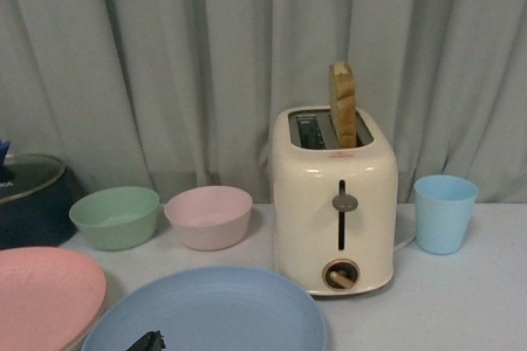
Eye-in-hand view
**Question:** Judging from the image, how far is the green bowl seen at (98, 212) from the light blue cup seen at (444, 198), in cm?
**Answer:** Approx. 47.8 cm

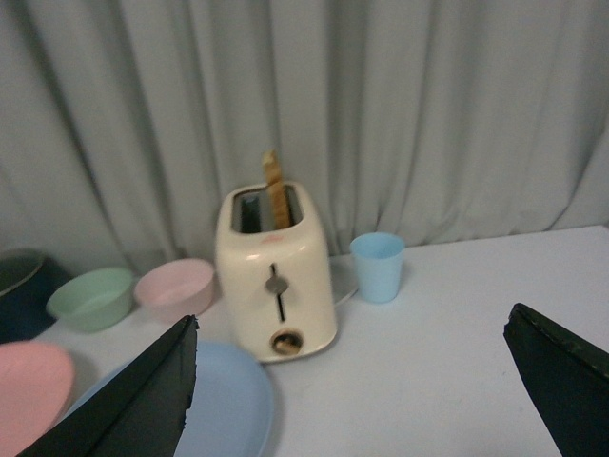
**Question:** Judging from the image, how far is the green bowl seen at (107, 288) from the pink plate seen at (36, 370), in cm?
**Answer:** Approx. 16.5 cm

